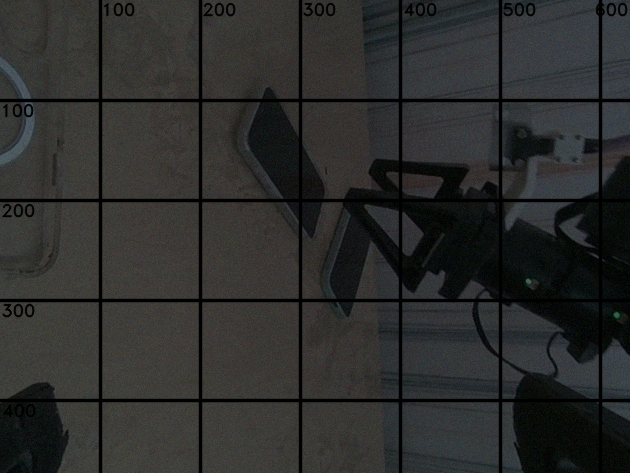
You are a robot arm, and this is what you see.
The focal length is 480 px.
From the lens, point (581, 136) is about 303 mm away.
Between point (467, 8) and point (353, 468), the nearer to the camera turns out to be point (353, 468).
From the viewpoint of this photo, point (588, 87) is 642 mm away.
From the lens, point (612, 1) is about 632 mm away.
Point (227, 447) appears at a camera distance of 352 mm.
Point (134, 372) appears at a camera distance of 276 mm.
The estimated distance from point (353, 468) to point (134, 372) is 384 mm.
